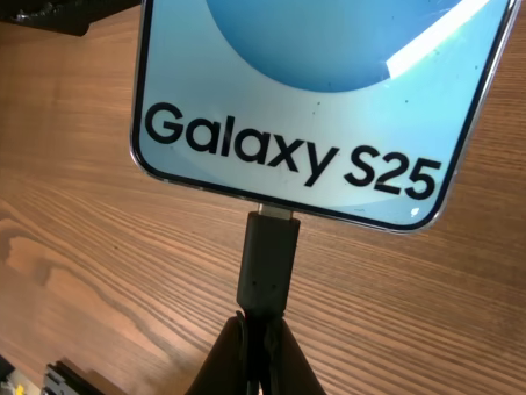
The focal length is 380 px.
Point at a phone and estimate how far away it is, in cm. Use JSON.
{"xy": [311, 87], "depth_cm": 7.5}
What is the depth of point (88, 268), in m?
0.51
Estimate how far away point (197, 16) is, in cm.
7.6
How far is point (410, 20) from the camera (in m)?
0.07
